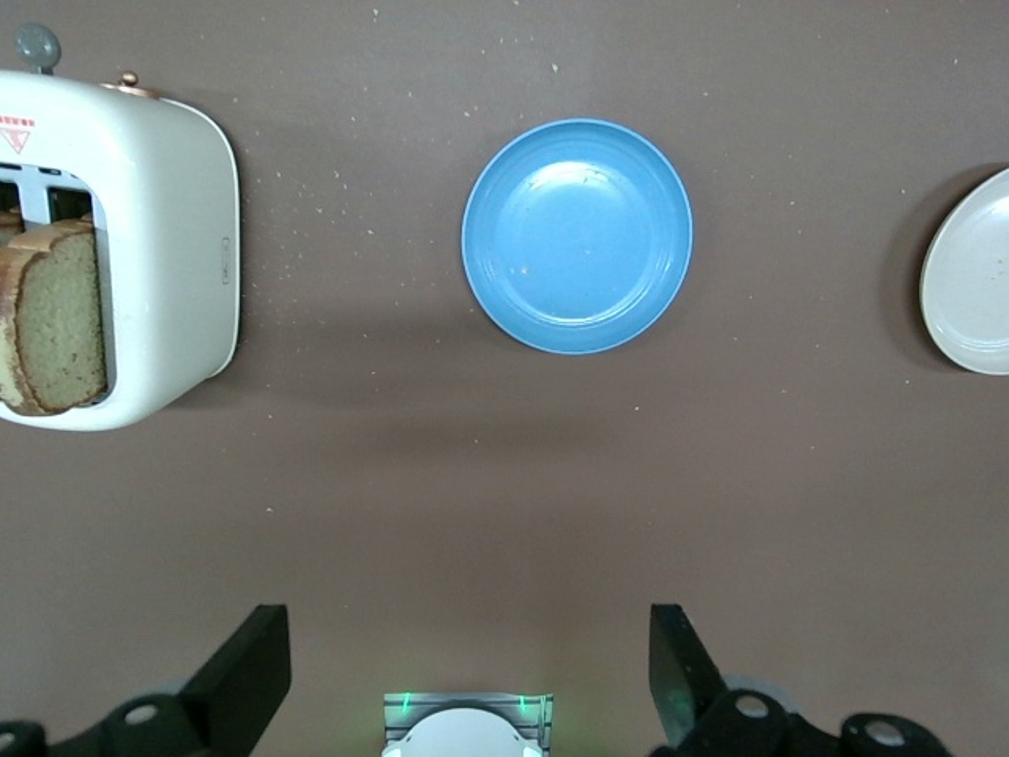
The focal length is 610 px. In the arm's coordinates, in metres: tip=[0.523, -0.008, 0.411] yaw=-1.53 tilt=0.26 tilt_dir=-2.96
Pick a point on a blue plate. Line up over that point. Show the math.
Blue plate: at (576, 221)
Spot straight below the gripper: (480, 304)
Error right in the image ≈ 0.086 m
Error up in the image ≈ 0.068 m
Image right, in the arm's axes = (cos(yaw), sin(yaw)) = (cos(-1.53), sin(-1.53)) = (0.041, -0.999)
Image up, in the arm's axes = (-sin(yaw), cos(yaw)) = (0.999, 0.041)
Move = error right · image right + error up · image up = 0.086 · (0.041, -0.999) + 0.068 · (0.999, 0.041) = (0.071, -0.083) m
Goal = tip + move = (0.523, -0.008) + (0.071, -0.083) = (0.594, -0.091) m
Distance to move = √(0.071² + (-0.083)²) = 0.109 m
Lined up to begin with (within 0.02 m)? 0.109 ≥ 0.02, so no
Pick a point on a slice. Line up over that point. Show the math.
Slice: at (51, 308)
Spot straight below the gripper: (480, 304)
Error right in the image ≈ -0.240 m
Error up in the image ≈ 0.043 m
Image right, in the arm's axes = (cos(yaw), sin(yaw)) = (cos(-1.53), sin(-1.53)) = (0.041, -0.999)
Image up, in the arm's axes = (-sin(yaw), cos(yaw)) = (0.999, 0.041)
Move = error right · image right + error up · image up = -0.240 · (0.041, -0.999) + 0.043 · (0.999, 0.041) = (0.033, 0.242) m
Goal = tip + move = (0.523, -0.008) + (0.033, 0.242) = (0.556, 0.234) m
Distance to move = √(0.033² + 0.242²) = 0.244 m
Lined up to begin with (within 0.02 m)? 0.244 ≥ 0.02, so no
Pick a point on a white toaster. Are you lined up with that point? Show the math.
White toaster: at (123, 150)
Spot straight below the gripper: (480, 304)
Error right in the image ≈ -0.209 m
Error up in the image ≈ 0.128 m
Image right, in the arm's axes = (cos(yaw), sin(yaw)) = (cos(-1.53), sin(-1.53)) = (0.041, -0.999)
Image up, in the arm's axes = (-sin(yaw), cos(yaw)) = (0.999, 0.041)
Move = error right · image right + error up · image up = -0.209 · (0.041, -0.999) + 0.128 · (0.999, 0.041) = (0.119, 0.214) m
Goal = tip + move = (0.523, -0.008) + (0.119, 0.214) = (0.642, 0.206) m
Distance to move = √(0.119² + 0.214²) = 0.245 m
Lined up (within 0.02 m)? 0.245 ≥ 0.02, so no
